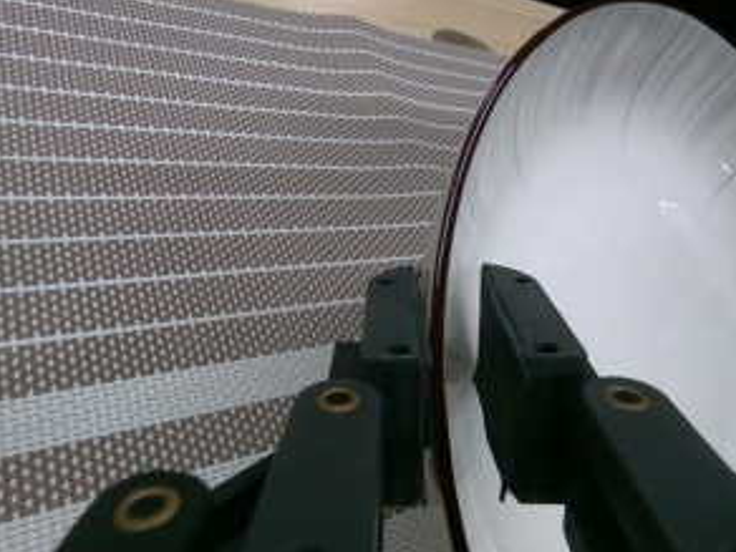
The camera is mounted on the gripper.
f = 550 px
Q1. From where this photo was taken, how far away is the surface at (46, 354)? (in cm)
A1. 12 cm.

Q2. Distance of the surface at (364, 248) relative to the surface at (46, 354)? (in cm)
A2. 9 cm.

Q3. Camera distance of the surface at (701, 270)? (in cm)
A3. 18 cm.

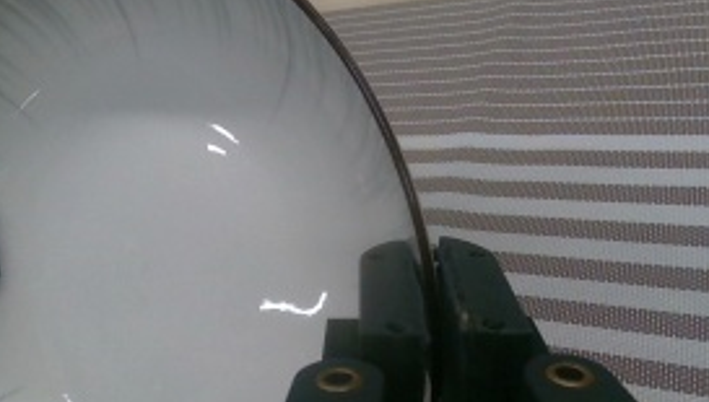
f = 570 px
Q4. From where this photo was taken, how far away is the surface at (546, 338)? (in cm)
A4. 23 cm.

Q5. Distance of the surface at (232, 110) relative to the surface at (177, 377)? (in cm)
A5. 8 cm.

Q6. Camera distance of the surface at (177, 377)? (in cm)
A6. 17 cm.

